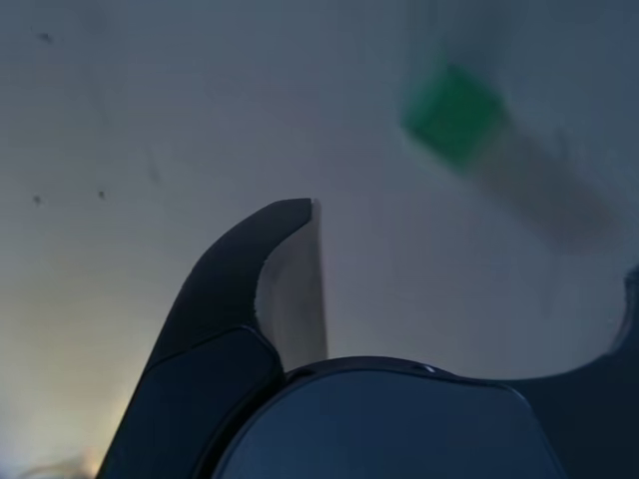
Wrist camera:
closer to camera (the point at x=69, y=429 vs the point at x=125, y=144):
The point at x=125, y=144
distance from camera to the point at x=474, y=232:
10.1 inches
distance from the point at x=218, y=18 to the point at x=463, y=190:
7.1 inches
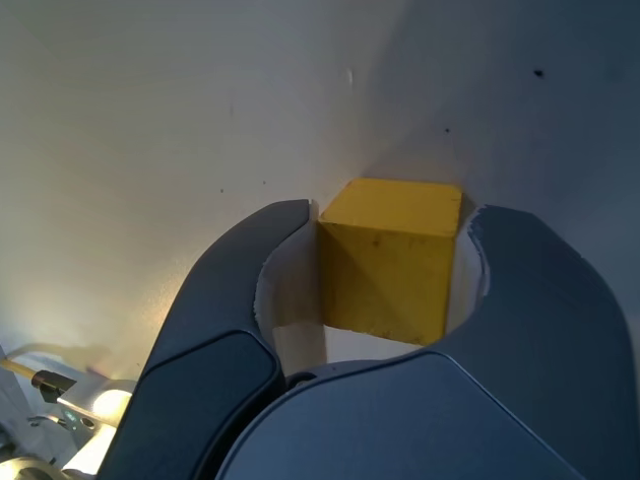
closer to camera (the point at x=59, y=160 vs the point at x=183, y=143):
The point at x=183, y=143
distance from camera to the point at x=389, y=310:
4.5 inches
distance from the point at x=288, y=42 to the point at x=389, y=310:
3.8 inches
